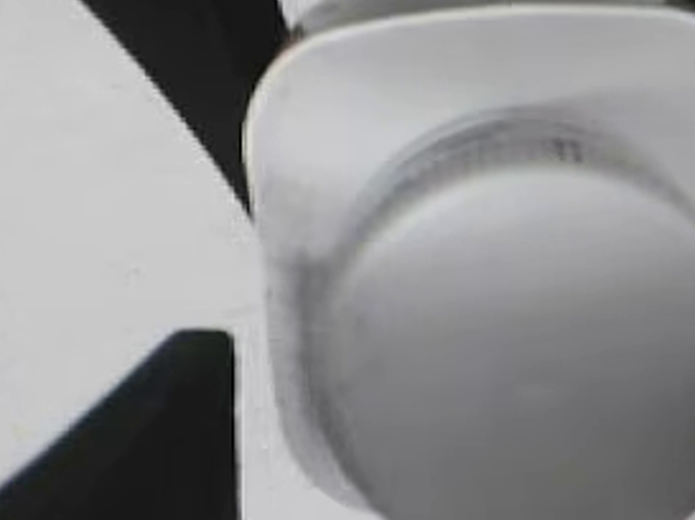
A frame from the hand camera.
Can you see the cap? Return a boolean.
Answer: true
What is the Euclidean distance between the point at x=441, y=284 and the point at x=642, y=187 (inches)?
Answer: 0.7
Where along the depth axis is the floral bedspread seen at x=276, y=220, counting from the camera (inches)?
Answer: floral bedspread not visible
